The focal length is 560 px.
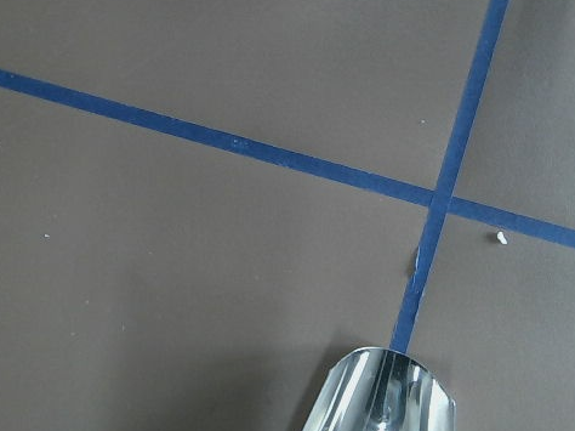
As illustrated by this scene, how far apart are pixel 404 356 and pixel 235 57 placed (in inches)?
7.81

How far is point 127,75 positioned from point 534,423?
1.017 ft

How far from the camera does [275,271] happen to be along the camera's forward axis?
32.7cm

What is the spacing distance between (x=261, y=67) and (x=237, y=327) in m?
0.15

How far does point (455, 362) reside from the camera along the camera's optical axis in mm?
321

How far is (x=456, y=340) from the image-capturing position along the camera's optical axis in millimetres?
321

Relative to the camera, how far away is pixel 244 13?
0.33 metres

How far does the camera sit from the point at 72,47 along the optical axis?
33.5 cm

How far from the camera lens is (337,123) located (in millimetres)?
326

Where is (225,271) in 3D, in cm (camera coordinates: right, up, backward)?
(-3.6, -3.3, -32.9)

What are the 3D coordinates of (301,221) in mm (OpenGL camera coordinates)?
(8, -4, -326)

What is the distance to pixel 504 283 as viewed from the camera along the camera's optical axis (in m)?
0.32

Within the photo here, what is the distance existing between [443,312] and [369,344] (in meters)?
0.05

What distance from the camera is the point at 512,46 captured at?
1.051 feet

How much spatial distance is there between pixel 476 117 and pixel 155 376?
0.24m

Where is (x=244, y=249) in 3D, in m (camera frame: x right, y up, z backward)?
(-0.025, -0.020, -0.328)

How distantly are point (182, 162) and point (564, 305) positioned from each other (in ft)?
0.77

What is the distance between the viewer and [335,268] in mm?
325
